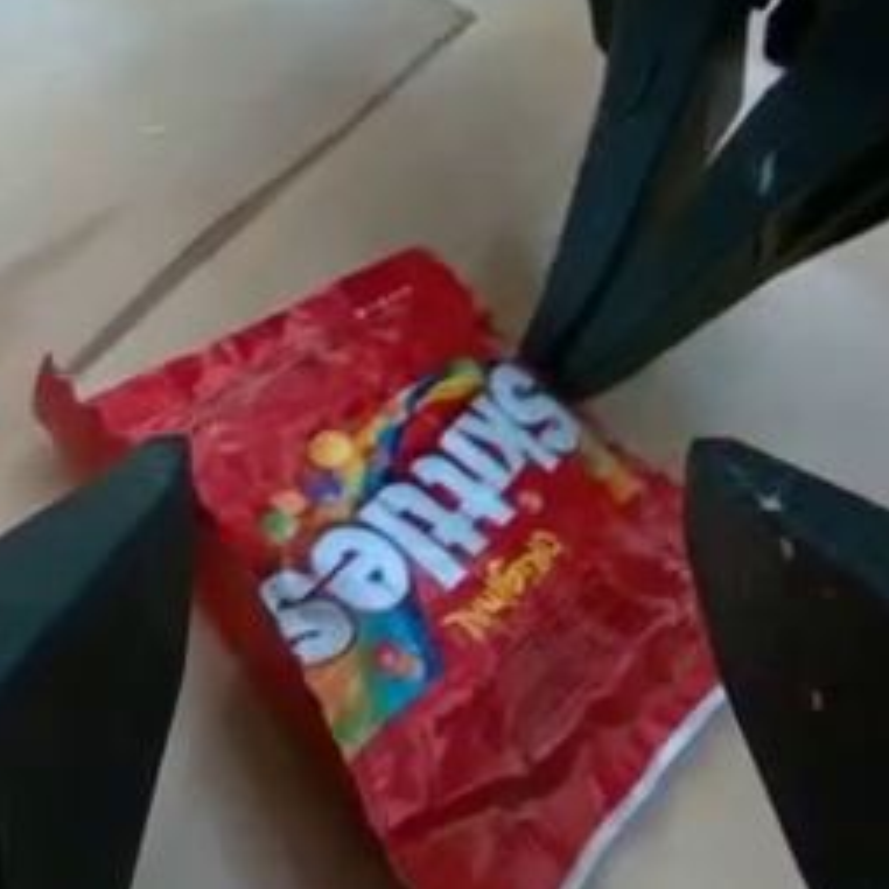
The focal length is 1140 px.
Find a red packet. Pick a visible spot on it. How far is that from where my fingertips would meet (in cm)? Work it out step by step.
Where the fingertips would meet: at (447, 485), depth ~ 11.0 cm
Red packet: at (446, 575), depth ~ 12.6 cm
Ahead = object depth - fingertip depth = 12.6 - 11.0 = 1.6 cm
Right of the fingertips ~ 0.1 cm
Down from the fingertips ~ 1.3 cm
Straight-line distance = sqrt(ahead**2 + right**2 + down**2) = sqrt(1.6**2 + 0.1**2 + 1.3**2) = 2.1 cm
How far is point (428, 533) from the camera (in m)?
0.129
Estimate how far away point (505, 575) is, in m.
0.128
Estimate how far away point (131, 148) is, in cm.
16.4
